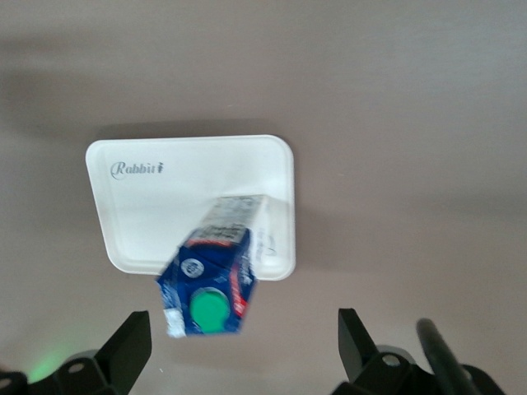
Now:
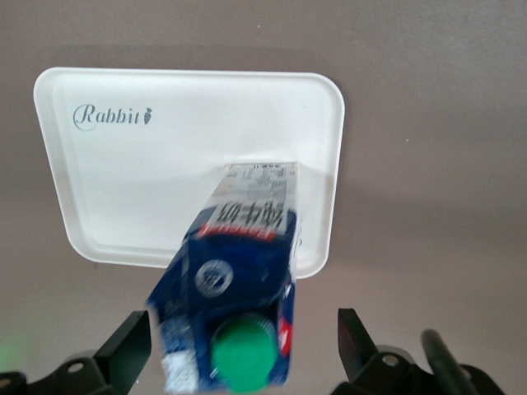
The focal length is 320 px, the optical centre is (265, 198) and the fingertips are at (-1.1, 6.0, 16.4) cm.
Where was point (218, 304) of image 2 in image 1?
[193, 281]
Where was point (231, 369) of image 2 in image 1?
[201, 318]
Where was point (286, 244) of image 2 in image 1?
[236, 249]
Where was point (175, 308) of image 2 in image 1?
[170, 284]
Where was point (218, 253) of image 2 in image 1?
[196, 254]
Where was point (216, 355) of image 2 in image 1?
[192, 310]
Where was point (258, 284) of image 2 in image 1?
[217, 271]
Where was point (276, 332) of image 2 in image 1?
[229, 300]
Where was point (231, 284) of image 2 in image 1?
[202, 271]
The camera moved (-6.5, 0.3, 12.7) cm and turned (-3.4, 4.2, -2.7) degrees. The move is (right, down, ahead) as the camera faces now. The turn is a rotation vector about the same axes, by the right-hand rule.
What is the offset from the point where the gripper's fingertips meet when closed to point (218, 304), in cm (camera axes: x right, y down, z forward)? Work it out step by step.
Match in image 1: (193, 281)
Lens distortion: small
Corrected for the turn = (193, 281) rotated by (3.4, -4.2, 2.7) degrees = (166, 258)
Parallax in x = 166 - 218 = -52 px
Pixels from centre = 166 - 265 = -99 px
Depth = (focal length * move right - pixels from centre * move ahead) / parallax = (320 * (-6.5) - (-99) * 12.7) / (-52) = (-2080 - (-1257.3)) / (-52) = -822.7 / (-52) = 15.8 cm
Right of the camera = (x - centre x) * depth / focal length = (218 - 265) * 15.8 / 320 = -2.3 cm
Down from the camera = (y - centre y) * depth / focal length = (304 - 198) * 15.8 / 320 = 5.2 cm
From the fingertips = (right, down, depth) - fingertips = (-2.3, 5.2, 15.8) - (-1.1, 6.0, 16.4) = (-1.2, -0.8, -0.6) cm
If I closed now, would that point be between the fingertips? yes
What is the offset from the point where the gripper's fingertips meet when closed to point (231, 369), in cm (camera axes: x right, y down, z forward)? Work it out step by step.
Match in image 1: (201, 318)
Lens distortion: small
Corrected for the turn = (201, 318) rotated by (3.4, -4.2, 2.7) degrees = (173, 295)
Parallax in y = 295 - 369 = -74 px
Pixels from centre = 295 - 198 = 97 px
Depth = (focal length * move down - pixels from centre * move ahead) / parallax = (320 * 0.3 - 97 * 12.7) / (-74) = (96 - 1231.9) / (-74) = -1135.9 / (-74) = 15.4 cm
Right of the camera = (x - centre x) * depth / focal length = (231 - 265) * 15.4 / 320 = -1.6 cm
Down from the camera = (y - centre y) * depth / focal length = (369 - 198) * 15.4 / 320 = 8.2 cm
From the fingertips = (right, down, depth) - fingertips = (-1.6, 8.2, 15.4) - (-1.1, 6.0, 16.4) = (-0.5, 2.2, -1.0) cm
If I closed now, would that point be between the fingertips? no
